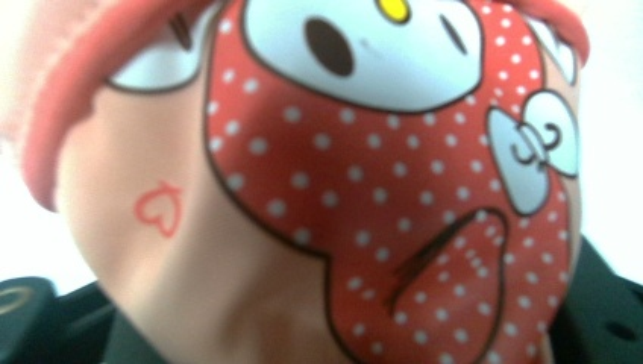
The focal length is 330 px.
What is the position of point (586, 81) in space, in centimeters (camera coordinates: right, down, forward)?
(9.7, -3.7, 11.9)

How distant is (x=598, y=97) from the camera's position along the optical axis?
0.118 m

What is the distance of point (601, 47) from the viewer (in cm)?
12.0

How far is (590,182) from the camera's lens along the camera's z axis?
115mm

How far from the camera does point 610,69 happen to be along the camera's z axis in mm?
119

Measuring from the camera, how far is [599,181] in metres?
0.115

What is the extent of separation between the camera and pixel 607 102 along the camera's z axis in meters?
0.118

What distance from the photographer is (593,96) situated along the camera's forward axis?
4.66 inches

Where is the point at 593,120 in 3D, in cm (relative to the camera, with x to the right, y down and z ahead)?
(9.8, -2.2, 11.7)

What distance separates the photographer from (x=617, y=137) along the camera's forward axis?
117 mm

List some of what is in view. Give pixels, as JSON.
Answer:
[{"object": "glove", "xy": [364, 188]}]
